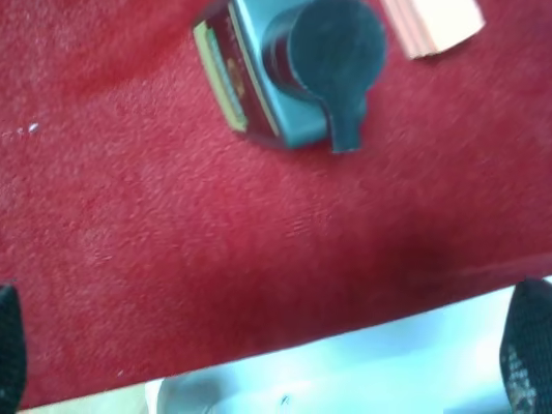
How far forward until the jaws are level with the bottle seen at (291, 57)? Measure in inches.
Looking down the gripper's axis, the fingertips are behind the bottle seen at (291, 57) by 3.1 inches.
